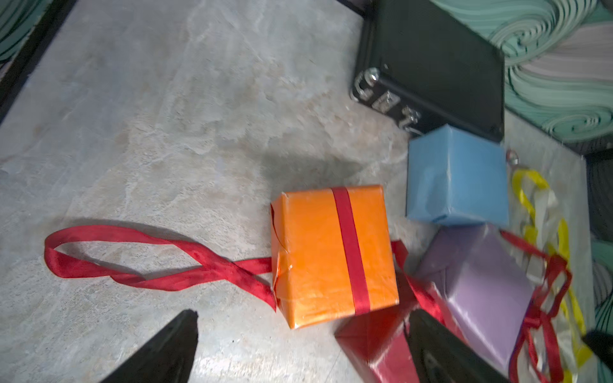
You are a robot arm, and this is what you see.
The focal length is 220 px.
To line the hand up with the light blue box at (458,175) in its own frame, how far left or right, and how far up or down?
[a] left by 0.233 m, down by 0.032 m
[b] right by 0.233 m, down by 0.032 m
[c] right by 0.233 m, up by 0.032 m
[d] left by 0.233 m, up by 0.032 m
b
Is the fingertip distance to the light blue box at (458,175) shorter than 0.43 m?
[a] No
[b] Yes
b
